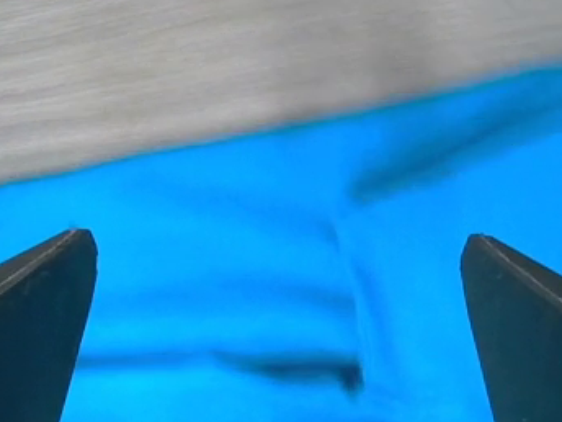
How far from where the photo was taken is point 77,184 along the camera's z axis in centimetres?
31.7

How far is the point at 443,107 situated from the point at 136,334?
0.184m

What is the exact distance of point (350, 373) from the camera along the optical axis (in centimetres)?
29.1

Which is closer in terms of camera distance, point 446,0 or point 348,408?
point 446,0

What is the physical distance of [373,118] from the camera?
0.268 meters

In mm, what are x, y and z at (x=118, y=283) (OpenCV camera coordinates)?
(-80, 36, 320)

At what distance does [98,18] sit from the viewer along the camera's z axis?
0.980 feet

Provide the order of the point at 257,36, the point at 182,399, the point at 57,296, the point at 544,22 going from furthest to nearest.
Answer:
the point at 182,399, the point at 257,36, the point at 544,22, the point at 57,296

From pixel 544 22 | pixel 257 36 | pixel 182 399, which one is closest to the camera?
pixel 544 22

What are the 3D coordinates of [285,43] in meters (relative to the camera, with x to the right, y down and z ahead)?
(0.002, -0.073, 0.274)

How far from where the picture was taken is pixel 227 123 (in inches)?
11.42

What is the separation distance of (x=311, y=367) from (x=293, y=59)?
13.9 centimetres

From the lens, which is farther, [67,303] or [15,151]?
[15,151]

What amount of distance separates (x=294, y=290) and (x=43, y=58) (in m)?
0.167

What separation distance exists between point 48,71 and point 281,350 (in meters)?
0.177

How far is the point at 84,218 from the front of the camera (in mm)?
319

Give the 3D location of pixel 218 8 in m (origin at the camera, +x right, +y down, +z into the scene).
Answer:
(-0.028, -0.090, 0.280)

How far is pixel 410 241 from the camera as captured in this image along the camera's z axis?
27.1 cm

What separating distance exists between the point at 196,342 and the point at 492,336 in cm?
20.5

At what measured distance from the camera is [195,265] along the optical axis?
304mm

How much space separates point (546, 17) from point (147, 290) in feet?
0.707

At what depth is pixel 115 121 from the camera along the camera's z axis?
307 mm

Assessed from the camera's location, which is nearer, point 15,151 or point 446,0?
point 446,0
